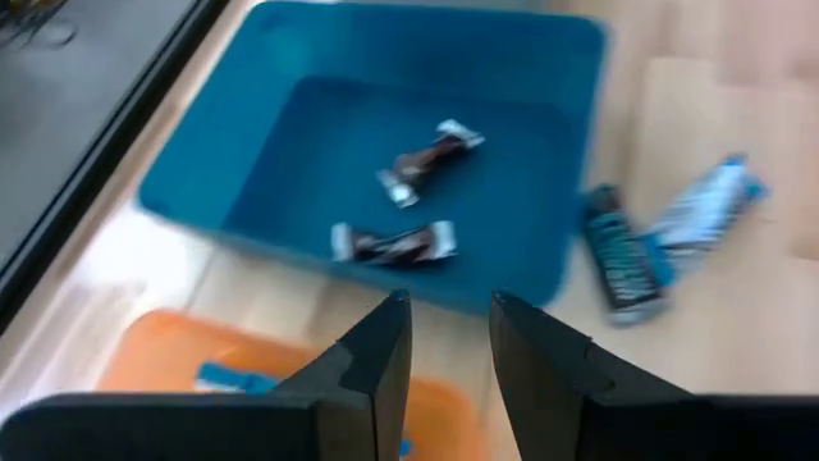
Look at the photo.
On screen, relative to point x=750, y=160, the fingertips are lower.
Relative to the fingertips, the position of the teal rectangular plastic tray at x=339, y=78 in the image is higher.
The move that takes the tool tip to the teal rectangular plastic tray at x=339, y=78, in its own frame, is 2.9 inches to the left, 2.4 inches up and 11.0 inches forward.
